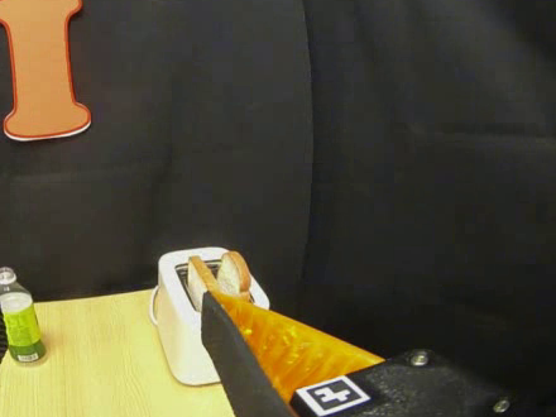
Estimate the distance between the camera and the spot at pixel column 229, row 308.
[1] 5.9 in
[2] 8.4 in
[1]
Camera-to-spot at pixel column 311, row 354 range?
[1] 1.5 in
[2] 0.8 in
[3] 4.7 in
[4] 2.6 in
[3]
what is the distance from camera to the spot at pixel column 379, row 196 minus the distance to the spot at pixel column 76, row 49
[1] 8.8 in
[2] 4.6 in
[1]
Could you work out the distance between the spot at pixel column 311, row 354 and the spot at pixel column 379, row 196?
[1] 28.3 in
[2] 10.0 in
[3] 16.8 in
[1]
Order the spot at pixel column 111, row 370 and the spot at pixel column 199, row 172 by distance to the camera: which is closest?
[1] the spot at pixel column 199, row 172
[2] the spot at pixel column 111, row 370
[2]
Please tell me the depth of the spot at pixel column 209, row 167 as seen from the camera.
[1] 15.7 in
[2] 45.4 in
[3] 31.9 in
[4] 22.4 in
[3]
